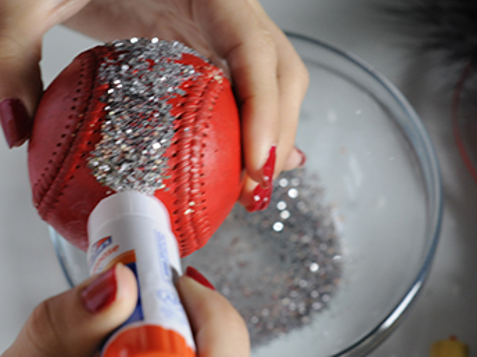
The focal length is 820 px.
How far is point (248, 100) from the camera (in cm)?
34.5
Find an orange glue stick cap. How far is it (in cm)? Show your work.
Pixel: (147, 343)
Edge pixels: (106, 343), (193, 350)
Span in the image = √((193 - 106)² + (350 - 343)²) = 87 px
True span ≈ 2.5 cm
Depth = focal length × true span / span in the image = 820 × 2.5 / 87 = 23.6 cm
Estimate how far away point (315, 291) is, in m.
0.410
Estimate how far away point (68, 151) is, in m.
0.288
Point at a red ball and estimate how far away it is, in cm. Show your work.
Pixel: (183, 158)
Edge pixels: (31, 139), (239, 139)
Span in the image = 239 - 31 = 208 px
True span ≈ 7.5 cm
Depth = focal length × true span / span in the image = 820 × 7.5 / 208 = 29.6 cm
